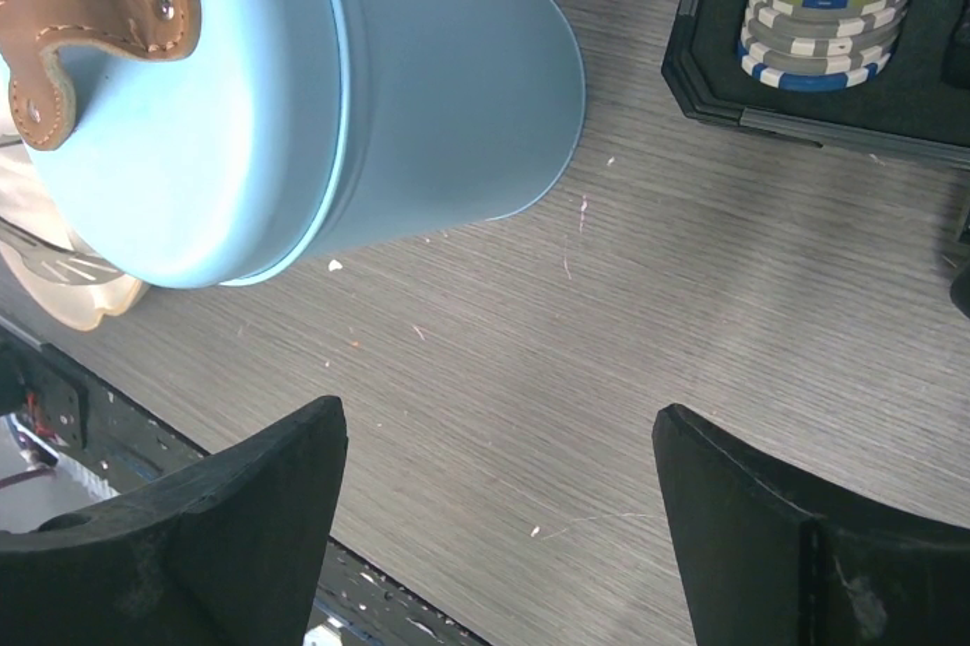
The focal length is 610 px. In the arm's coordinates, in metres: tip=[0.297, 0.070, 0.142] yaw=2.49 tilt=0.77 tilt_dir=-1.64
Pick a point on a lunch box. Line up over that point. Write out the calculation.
Lunch box: at (345, 126)
Where the gripper would land: (645, 315)
Gap right in the picture ≈ -0.029 m
Gap up in the picture ≈ 0.068 m
Picture right, in the arm's axes = (cos(yaw), sin(yaw)) = (cos(2.49), sin(2.49)) = (-0.795, 0.606)
Picture up, in the arm's axes = (-sin(yaw), cos(yaw)) = (-0.606, -0.795)
Move = gap right × picture right + gap up × picture up = -0.029 × (-0.795, 0.606) + 0.068 × (-0.606, -0.795) = (-0.018, -0.072) m
Goal = tip + move = (0.297, 0.070) + (-0.018, -0.072) = (0.279, -0.002) m
Distance to move = √((-0.018)² + (-0.072)²) = 0.074 m
Lined up to begin with (within 0.02 m)? 0.074 ≥ 0.02, so no
